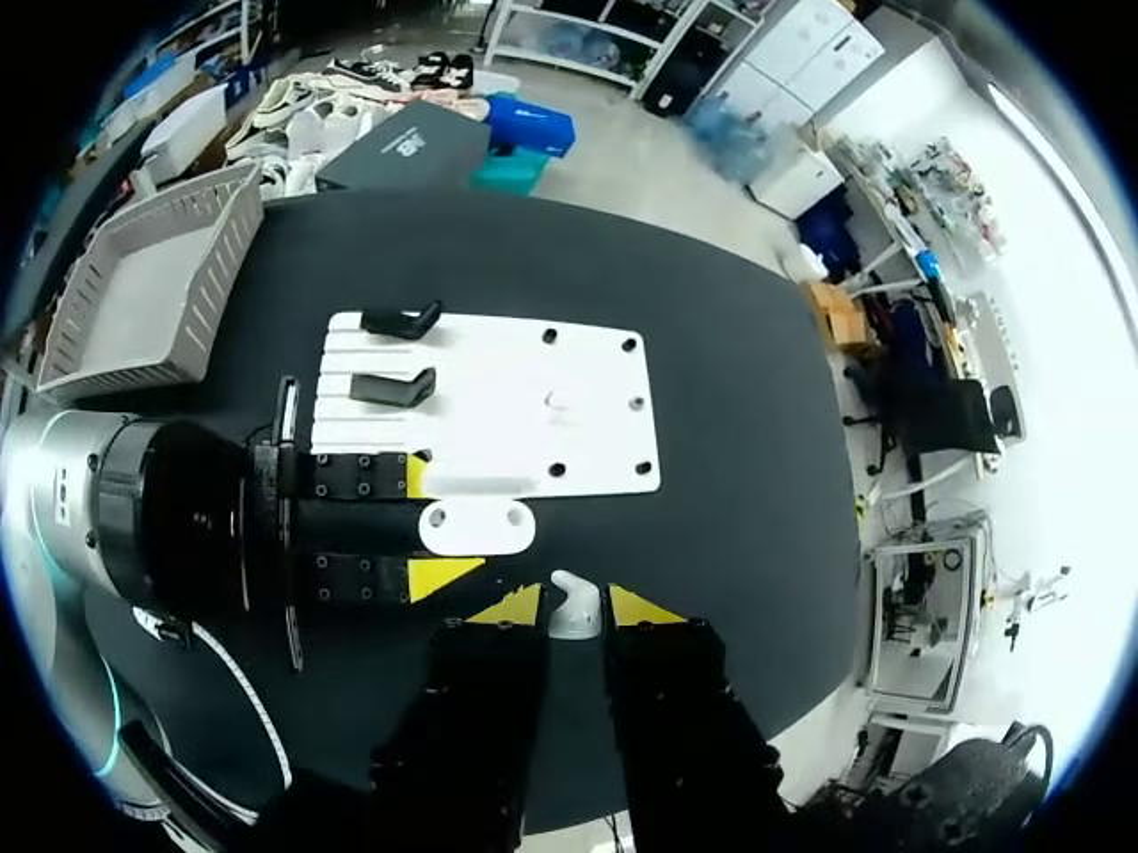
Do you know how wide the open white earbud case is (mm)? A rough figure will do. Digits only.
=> 25
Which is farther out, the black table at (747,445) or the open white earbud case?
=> black table
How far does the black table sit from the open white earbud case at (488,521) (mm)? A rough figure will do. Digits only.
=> 339
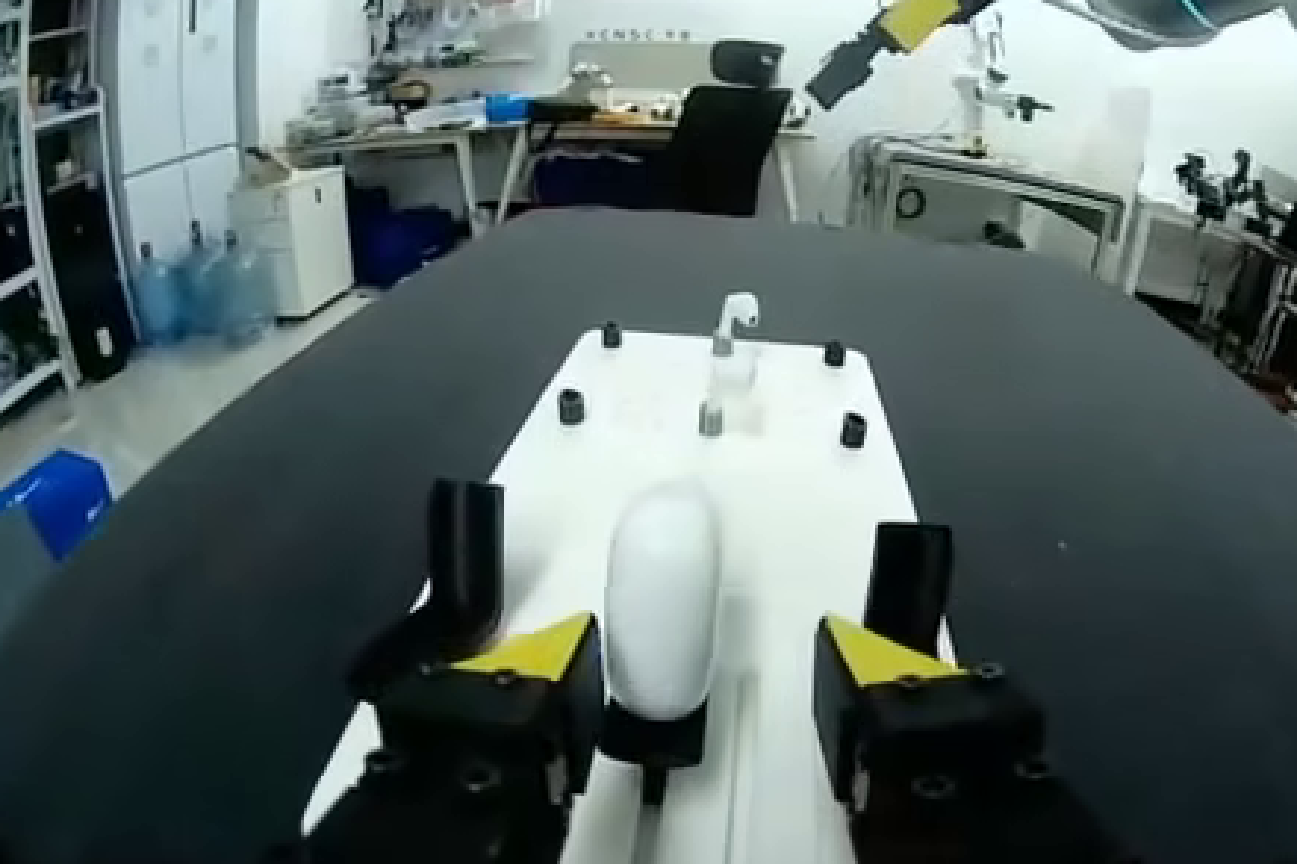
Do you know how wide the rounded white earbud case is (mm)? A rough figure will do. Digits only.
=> 23
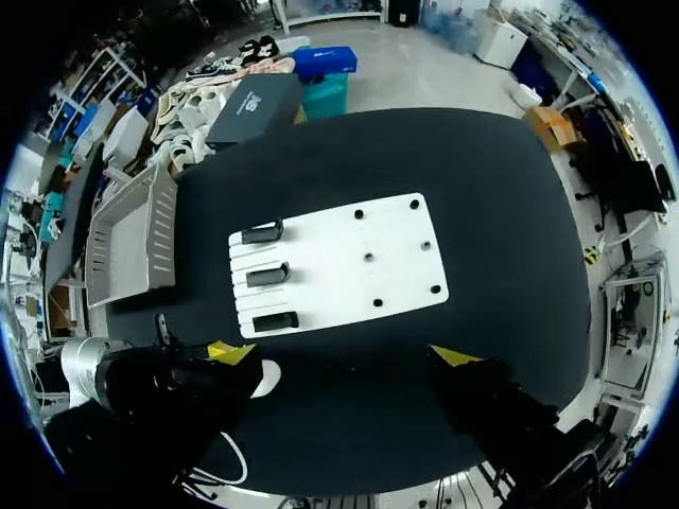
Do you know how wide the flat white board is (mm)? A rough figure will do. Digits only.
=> 158
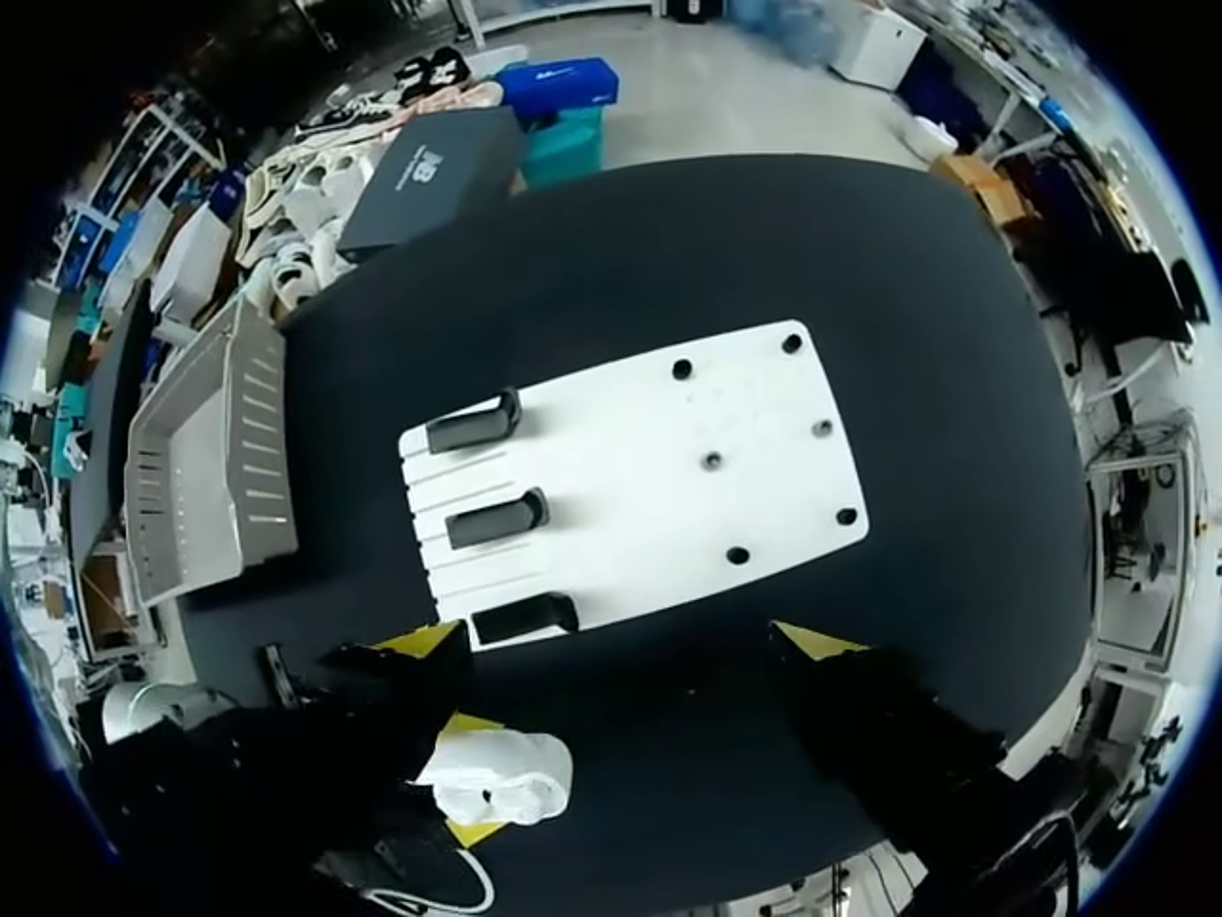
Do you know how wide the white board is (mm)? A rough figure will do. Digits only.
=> 159
